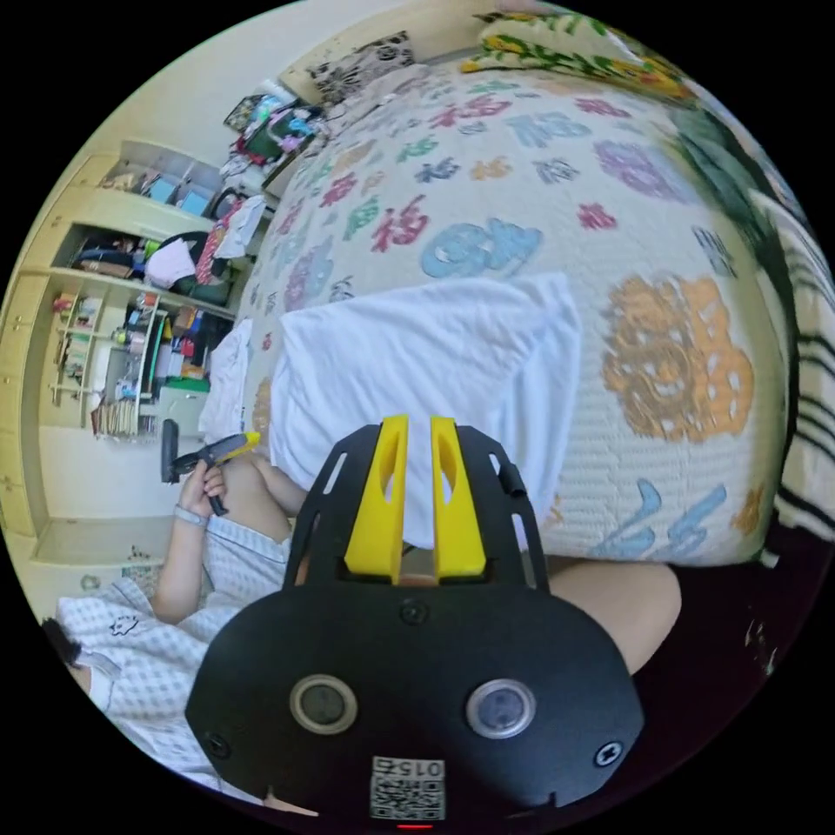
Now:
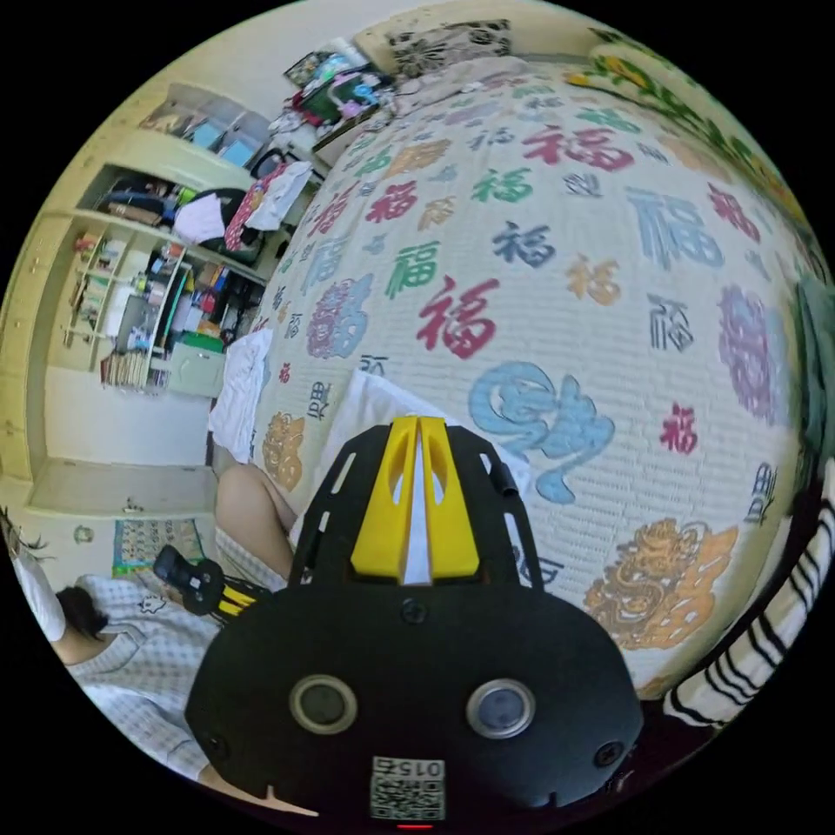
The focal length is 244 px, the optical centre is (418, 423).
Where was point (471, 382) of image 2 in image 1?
[419, 253]
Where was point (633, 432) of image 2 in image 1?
[557, 231]
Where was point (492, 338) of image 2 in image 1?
[427, 223]
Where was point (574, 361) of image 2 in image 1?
[490, 210]
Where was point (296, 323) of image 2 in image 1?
[272, 300]
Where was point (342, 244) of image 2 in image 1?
[303, 231]
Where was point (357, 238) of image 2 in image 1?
[315, 222]
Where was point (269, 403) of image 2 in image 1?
[255, 375]
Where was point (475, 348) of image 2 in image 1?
[417, 234]
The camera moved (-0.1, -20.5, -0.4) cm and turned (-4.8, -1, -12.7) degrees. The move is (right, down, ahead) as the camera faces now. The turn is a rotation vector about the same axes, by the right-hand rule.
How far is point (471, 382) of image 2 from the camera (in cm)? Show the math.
Match in image 1: (419, 253)
Lens distortion: too large to triangulate
Depth: about 27.7 cm
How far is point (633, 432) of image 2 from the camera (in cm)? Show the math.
Match in image 1: (557, 231)
Lens distortion: too large to triangulate
Depth: about 18.3 cm
